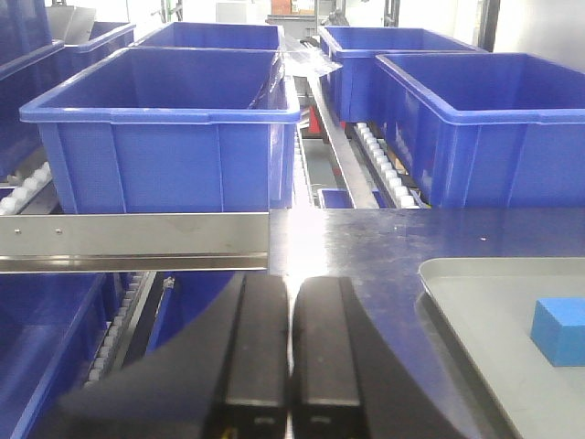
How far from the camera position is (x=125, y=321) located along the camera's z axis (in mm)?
1207

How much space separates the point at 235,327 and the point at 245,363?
0.011 meters

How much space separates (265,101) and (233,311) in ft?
2.535

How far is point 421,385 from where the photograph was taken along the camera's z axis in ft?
1.043

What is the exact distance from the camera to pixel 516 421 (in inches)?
11.01

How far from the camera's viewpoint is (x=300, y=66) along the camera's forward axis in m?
0.802

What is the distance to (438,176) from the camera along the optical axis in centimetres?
64.9

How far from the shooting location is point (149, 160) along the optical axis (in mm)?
597

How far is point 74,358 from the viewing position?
3.102 ft

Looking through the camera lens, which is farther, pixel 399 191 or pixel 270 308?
pixel 399 191

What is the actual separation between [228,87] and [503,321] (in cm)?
77.2

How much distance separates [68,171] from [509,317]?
533 millimetres

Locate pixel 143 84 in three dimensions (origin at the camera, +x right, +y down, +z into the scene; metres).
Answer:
(-0.301, -0.253, 0.994)

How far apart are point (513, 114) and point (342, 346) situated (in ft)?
1.916

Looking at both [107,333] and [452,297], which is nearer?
[452,297]

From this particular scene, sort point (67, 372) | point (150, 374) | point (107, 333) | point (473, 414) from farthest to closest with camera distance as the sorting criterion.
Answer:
point (107, 333) > point (67, 372) > point (473, 414) > point (150, 374)

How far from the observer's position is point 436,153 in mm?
646

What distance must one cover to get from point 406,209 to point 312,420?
0.570 metres

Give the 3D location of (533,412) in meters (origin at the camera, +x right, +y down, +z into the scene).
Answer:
(0.159, 0.134, 0.285)

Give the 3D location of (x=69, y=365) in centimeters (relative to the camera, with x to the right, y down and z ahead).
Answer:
(-42.8, 33.6, 92.3)

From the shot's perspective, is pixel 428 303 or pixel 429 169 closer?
pixel 428 303

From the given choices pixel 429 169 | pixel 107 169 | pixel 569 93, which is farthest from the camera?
pixel 569 93

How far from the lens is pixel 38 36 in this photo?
88.1 centimetres
